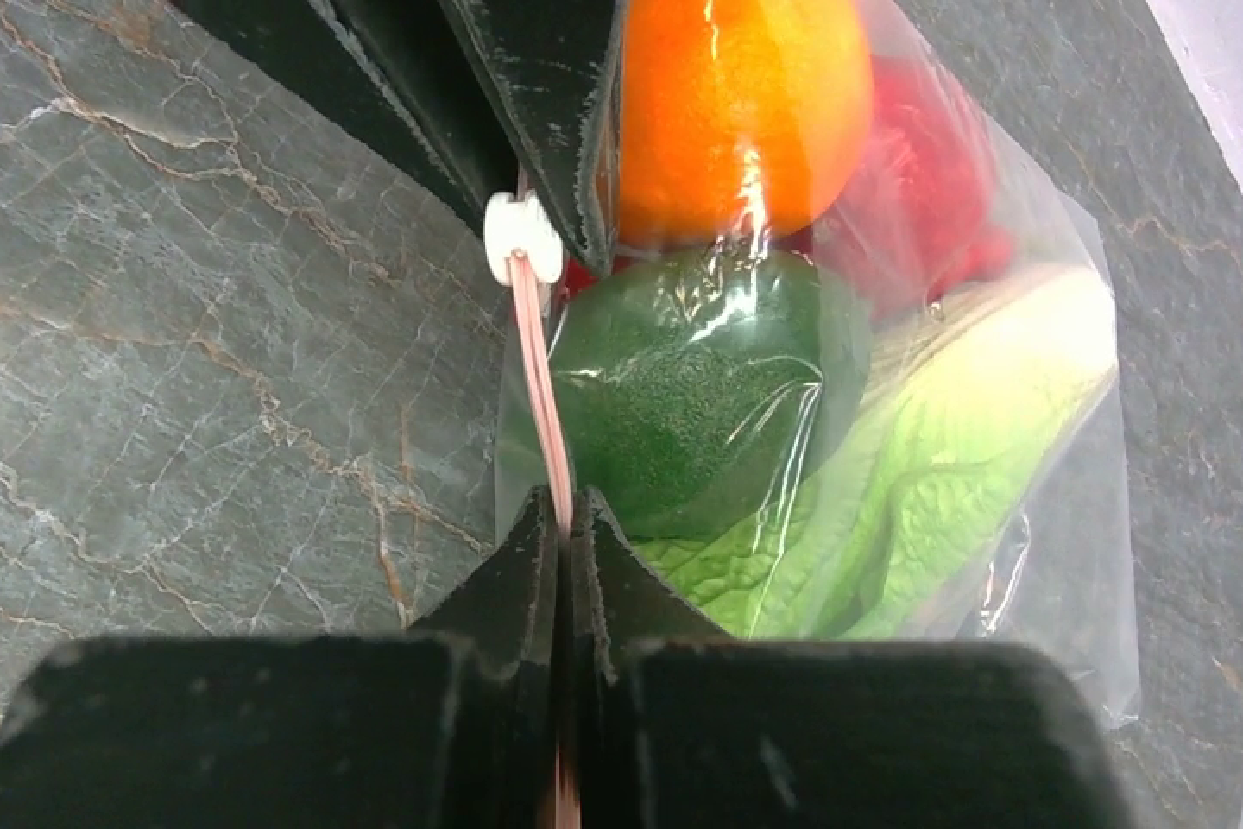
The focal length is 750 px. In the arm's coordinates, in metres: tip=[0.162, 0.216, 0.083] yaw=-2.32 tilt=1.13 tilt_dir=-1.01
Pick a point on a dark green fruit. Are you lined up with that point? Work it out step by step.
Dark green fruit: pixel (684, 391)
Going straight down, the gripper lands at: (438, 516)
Error right in the image ≈ 0.026 m
Error up in the image ≈ 0.024 m
Image right, in the arm's axes = (cos(yaw), sin(yaw)) = (cos(-2.32), sin(-2.32)) = (-0.681, -0.732)
Image up, in the arm's axes = (-sin(yaw), cos(yaw)) = (0.732, -0.681)
Move = error right × image right + error up × image up = 0.026 × (-0.681, -0.732) + 0.024 × (0.732, -0.681) = (0.000, -0.035) m
New position = tip + move = (0.162, 0.216) + (0.000, -0.035) = (0.162, 0.181) m
Length of the move = √(0.000² + (-0.035)²) = 0.035 m
Lined up (within 0.02 m)? 0.035 ≥ 0.02, so no
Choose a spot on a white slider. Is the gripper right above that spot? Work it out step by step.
White slider: pixel (518, 239)
Going straight down, the gripper lands at: (438, 516)
Error right in the image ≈ -0.023 m (measured parallel to the ground, though from here the point appears right of the landing spot)
Error up in the image ≈ 0.040 m
Image right, in the arm's axes = (cos(yaw), sin(yaw)) = (cos(-2.32), sin(-2.32)) = (-0.681, -0.732)
Image up, in the arm's axes = (-sin(yaw), cos(yaw)) = (0.732, -0.681)
Move = error right × image right + error up × image up = -0.023 × (-0.681, -0.732) + 0.040 × (0.732, -0.681) = (0.045, -0.010) m
New position = tip + move = (0.162, 0.216) + (0.045, -0.010) = (0.207, 0.206) m
Length of the move = √(0.045² + (-0.010)²) = 0.046 m
Lined up (within 0.02 m)? 0.046 ≥ 0.02, so no
